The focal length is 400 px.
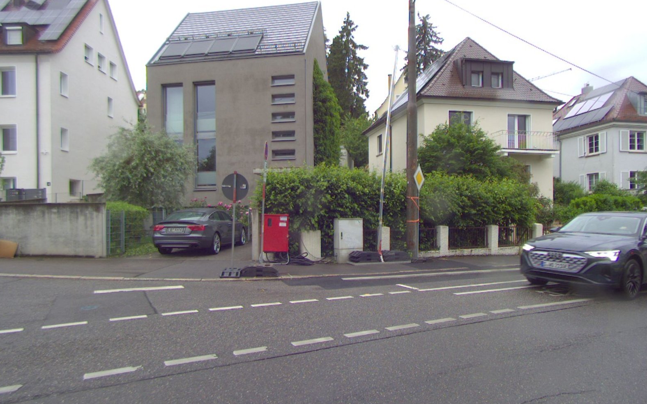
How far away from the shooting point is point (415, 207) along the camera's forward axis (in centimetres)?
1275

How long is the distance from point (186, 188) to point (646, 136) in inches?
1373

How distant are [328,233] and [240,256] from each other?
110 inches

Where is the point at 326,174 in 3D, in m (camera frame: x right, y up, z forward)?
(0.08, 0.79, 12.13)

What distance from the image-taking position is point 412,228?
41.3ft

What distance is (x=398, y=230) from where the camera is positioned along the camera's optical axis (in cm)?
1296

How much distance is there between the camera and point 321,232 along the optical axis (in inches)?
464

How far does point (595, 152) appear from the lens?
32.9 m

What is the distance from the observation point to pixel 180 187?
15982 millimetres

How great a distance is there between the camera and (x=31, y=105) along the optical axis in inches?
854

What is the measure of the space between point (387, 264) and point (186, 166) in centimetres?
899

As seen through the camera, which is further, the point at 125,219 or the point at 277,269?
the point at 125,219

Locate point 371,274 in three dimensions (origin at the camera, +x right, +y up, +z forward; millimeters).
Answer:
(1102, -1598, 9238)

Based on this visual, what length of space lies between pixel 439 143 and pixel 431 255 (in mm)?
7629

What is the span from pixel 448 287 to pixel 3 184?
81.1 feet

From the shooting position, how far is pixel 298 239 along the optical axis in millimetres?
11269

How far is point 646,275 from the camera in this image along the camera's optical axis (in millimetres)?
8223

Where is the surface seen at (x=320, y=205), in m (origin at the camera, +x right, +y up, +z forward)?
(-0.09, -0.10, 11.48)

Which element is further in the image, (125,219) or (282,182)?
(125,219)

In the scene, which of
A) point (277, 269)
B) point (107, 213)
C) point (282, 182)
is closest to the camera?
point (277, 269)

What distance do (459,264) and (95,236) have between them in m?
10.4

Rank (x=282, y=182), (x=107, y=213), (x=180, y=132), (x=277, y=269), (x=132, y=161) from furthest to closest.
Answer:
(x=180, y=132) > (x=132, y=161) > (x=107, y=213) > (x=282, y=182) > (x=277, y=269)
